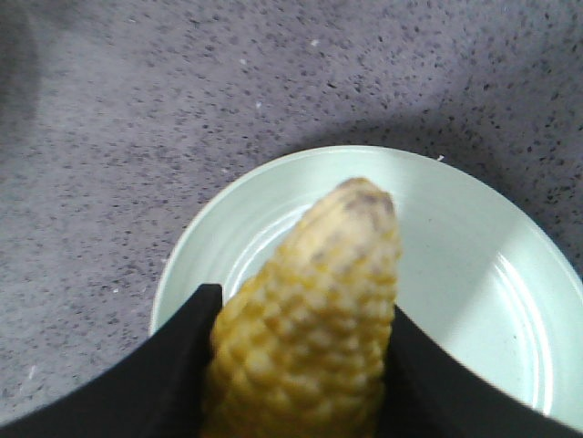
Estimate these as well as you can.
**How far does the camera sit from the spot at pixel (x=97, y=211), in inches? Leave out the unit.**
10.6

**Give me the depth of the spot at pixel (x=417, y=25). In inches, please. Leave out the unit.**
8.0

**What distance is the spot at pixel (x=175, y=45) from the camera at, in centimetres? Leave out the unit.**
24.9

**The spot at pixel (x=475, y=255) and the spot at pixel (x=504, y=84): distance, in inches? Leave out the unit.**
2.9

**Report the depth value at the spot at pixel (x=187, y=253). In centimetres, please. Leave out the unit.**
22.1

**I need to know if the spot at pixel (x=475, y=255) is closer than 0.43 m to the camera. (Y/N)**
Y.

